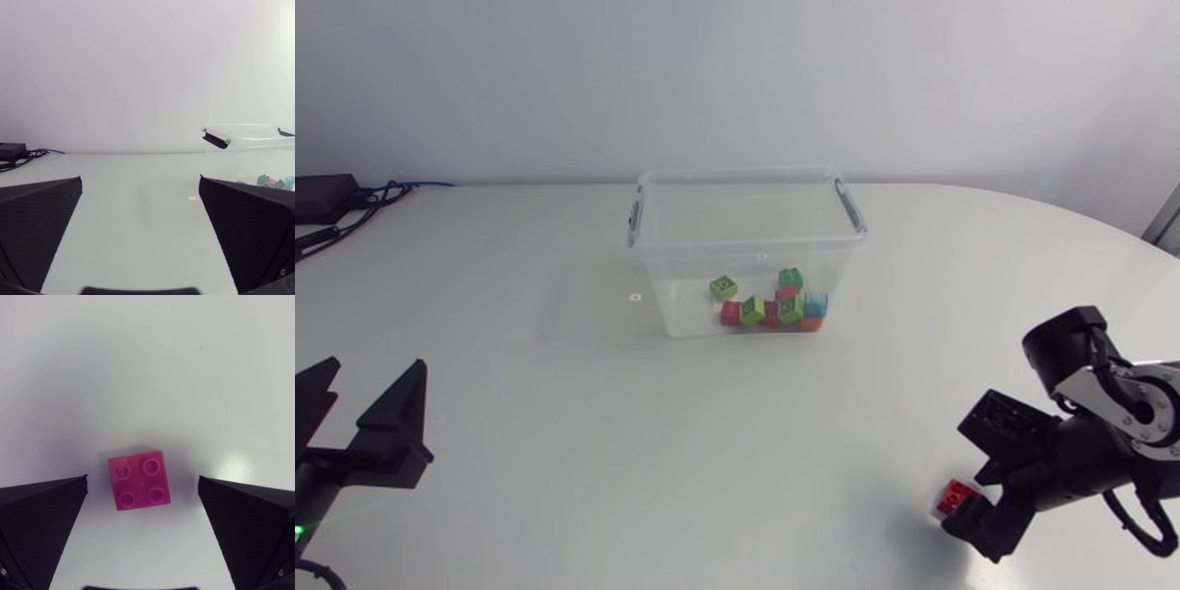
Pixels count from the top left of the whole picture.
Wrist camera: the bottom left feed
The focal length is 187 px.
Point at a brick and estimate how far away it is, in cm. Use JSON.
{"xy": [138, 479], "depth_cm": 10.6}
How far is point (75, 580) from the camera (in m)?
0.118
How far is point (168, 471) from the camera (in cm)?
12.3
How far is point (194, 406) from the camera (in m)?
0.125
